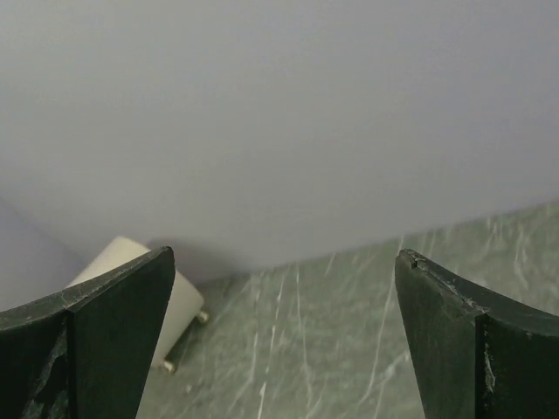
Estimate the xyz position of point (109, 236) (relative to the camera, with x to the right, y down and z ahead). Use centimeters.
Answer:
(-40.1, 6.5, 91.7)

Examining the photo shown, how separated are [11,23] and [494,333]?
29.49 inches

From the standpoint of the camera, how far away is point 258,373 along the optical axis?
70.6 centimetres

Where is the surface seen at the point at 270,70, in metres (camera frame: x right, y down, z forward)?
(-0.013, -0.209, 0.569)

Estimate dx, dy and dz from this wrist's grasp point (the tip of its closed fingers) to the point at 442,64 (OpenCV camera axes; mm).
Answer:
(228, -223, 371)

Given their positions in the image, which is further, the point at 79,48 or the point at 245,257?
the point at 245,257

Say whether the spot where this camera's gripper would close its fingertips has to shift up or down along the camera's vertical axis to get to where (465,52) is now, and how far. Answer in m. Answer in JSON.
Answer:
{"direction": "up", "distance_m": 0.234}

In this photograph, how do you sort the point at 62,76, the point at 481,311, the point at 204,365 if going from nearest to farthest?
1. the point at 481,311
2. the point at 62,76
3. the point at 204,365

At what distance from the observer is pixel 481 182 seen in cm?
64.6

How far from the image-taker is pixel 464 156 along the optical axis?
2.022 ft

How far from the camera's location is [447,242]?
0.70m

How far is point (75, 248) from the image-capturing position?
97.4 centimetres

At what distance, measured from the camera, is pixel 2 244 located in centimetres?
86.9

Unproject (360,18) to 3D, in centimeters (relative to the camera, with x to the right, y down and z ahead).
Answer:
(10.8, -25.6, 49.9)

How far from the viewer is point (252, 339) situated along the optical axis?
0.77 metres

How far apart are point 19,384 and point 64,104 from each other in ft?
2.37

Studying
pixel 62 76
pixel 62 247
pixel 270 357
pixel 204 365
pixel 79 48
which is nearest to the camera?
pixel 79 48

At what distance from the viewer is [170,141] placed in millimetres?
693

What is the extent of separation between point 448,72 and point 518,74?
0.317ft

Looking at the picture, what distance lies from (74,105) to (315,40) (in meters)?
0.43

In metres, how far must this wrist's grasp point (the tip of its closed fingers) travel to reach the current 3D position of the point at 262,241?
0.69

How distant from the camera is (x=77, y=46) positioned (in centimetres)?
59.7

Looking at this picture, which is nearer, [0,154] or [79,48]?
[79,48]

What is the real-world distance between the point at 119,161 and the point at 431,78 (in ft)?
1.90

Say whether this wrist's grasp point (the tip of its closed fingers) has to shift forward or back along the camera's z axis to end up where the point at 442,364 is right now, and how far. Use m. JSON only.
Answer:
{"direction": "back", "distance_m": 0.051}

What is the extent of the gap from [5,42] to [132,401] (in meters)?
0.71

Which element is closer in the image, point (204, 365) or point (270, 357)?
point (270, 357)
